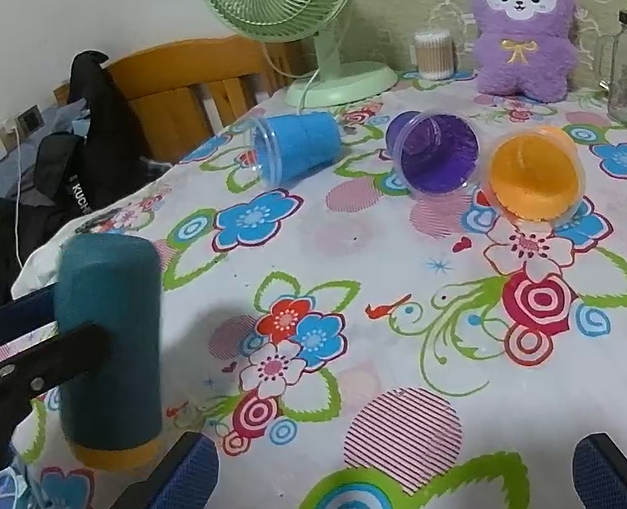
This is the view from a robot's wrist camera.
- How far back from the lens is the table at (x=468, y=326)?
- 240 millimetres.
- Given point (x=524, y=79) and point (x=377, y=401), return the one farther from the camera.
- Point (x=524, y=79).
- Which is nearer to the camera, would you say: point (x=96, y=281) or point (x=56, y=116)?
- Point (x=96, y=281).
- Which is closer: point (x=518, y=228), point (x=213, y=274)?
- Point (x=518, y=228).
- Tell me the distance from the viewpoint to point (x=90, y=430).
- 173 millimetres.
- Distance between the table at (x=468, y=326) and point (x=518, y=228) please
- 106 millimetres.
